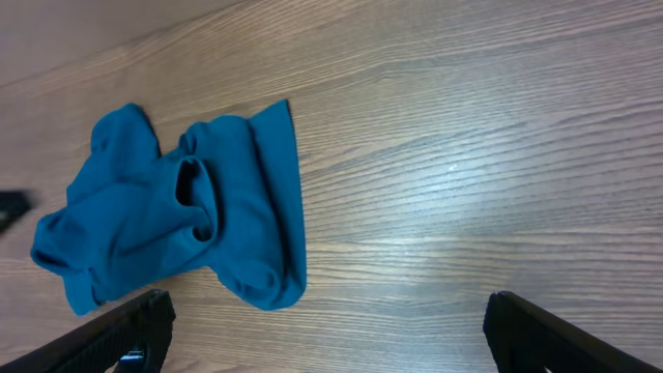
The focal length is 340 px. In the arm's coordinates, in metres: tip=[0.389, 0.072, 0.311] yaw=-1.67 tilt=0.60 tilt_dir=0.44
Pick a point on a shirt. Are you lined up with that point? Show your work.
Shirt: pixel (177, 224)
Where the gripper would land if lowered vertically: (420, 235)
Offset right in the image ≈ -0.331 m
Offset up in the image ≈ 0.008 m
Image right, in the arm's axes = (cos(yaw), sin(yaw)) = (cos(-1.67), sin(-1.67)) = (-0.099, -0.995)
Image up, in the arm's axes = (-sin(yaw), cos(yaw)) = (0.995, -0.099)
Move = offset right · image right + offset up · image up = -0.331 · (-0.099, -0.995) + 0.008 · (0.995, -0.099) = (0.041, 0.329) m
New position = tip + move = (0.389, 0.072) + (0.041, 0.329) = (0.430, 0.401) m
Distance to move = √(0.041² + 0.329²) = 0.332 m
Lined up (within 0.02 m)? 0.332 ≥ 0.02, so no
